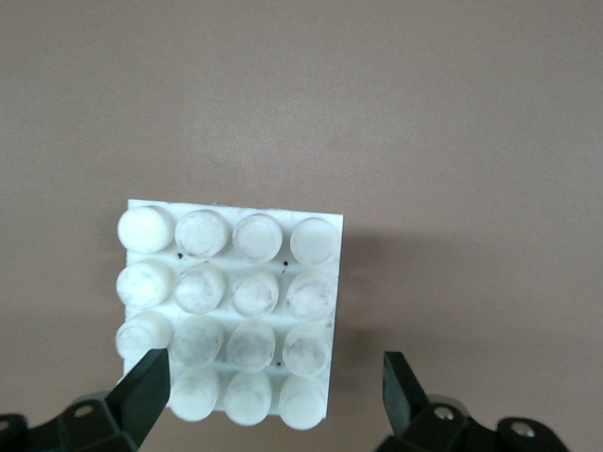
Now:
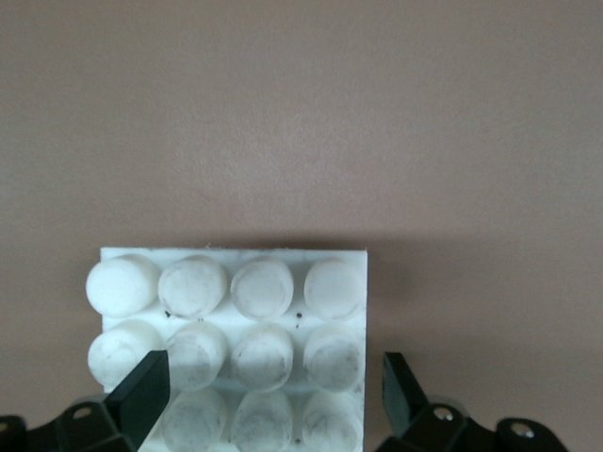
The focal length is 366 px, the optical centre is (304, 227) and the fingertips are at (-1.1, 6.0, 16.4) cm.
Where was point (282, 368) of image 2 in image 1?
[269, 300]
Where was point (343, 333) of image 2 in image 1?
[319, 276]
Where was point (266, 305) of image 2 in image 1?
[259, 250]
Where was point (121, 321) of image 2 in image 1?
[143, 258]
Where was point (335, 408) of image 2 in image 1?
[309, 333]
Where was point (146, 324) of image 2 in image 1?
[162, 263]
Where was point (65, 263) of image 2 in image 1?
[98, 210]
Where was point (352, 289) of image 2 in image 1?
[328, 242]
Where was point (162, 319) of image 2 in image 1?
[175, 260]
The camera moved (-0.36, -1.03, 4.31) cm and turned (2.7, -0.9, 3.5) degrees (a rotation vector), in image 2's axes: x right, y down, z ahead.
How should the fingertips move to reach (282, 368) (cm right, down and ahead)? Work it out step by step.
In image 1: (269, 300)
Lens distortion: small
Without the rotation = (269, 300) rotated by (-2.7, 0.9, -3.5) degrees = (280, 320)
Disparity in y = 320 - 368 = -48 px
Pixels from centre = 320 - 227 = 93 px
Depth = (focal length × move down - pixels from centre × move ahead) / disparity = (366 × (-1.03) - 93 × 4.31) / (-48) = (-376.98 - 400.83) / (-48) = -777.81 / (-48) = 16.2 cm
Right of the camera = (x - centre x) × depth / focal length = (282 - 304) × 16.2 / 366 = -1.0 cm
Down from the camera = (y - centre y) × depth / focal length = (368 - 227) × 16.2 / 366 = 6.2 cm
From the fingertips = (right, down, depth) - fingertips = (-1.0, 6.2, 16.2) - (-1.1, 6.0, 16.4) = (0.1, 0.2, -0.2) cm
Would closing now pinch that exact spot? yes
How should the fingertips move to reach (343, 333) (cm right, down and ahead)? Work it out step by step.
In image 1: (319, 276)
Lens distortion: small
Without the rotation = (319, 276) rotated by (-2.7, 0.9, -3.5) degrees = (328, 293)
Disparity in y = 293 - 333 = -40 px
Pixels from centre = 293 - 227 = 66 px
Depth = (focal length × move down - pixels from centre × move ahead) / disparity = (366 × (-1.03) - 66 × 4.31) / (-40) = (-376.98 - 284.46) / (-40) = -661.44 / (-40) = 16.5 cm
Right of the camera = (x - centre x) × depth / focal length = (343 - 304) × 16.5 / 366 = 1.8 cm
Down from the camera = (y - centre y) × depth / focal length = (333 - 227) × 16.5 / 366 = 4.8 cm
From the fingertips = (right, down, depth) - fingertips = (1.8, 4.8, 16.5) - (-1.1, 6.0, 16.4) = (2.9, -1.2, 0.1) cm
Would closing now pinch that exact spot? maybe
